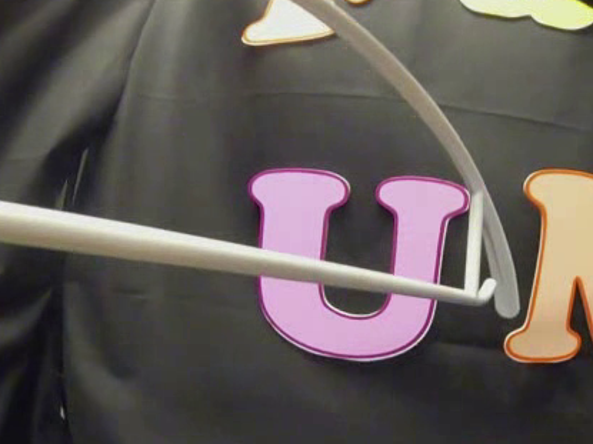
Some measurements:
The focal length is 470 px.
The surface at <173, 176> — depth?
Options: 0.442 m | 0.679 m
0.679 m

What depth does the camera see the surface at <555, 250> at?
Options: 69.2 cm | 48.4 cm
48.4 cm

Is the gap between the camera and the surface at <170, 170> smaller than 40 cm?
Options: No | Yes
No

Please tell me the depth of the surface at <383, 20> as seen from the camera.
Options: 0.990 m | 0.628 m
0.628 m

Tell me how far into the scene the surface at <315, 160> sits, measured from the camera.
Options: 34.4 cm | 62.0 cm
62.0 cm

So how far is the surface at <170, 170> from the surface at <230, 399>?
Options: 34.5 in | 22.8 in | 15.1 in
15.1 in

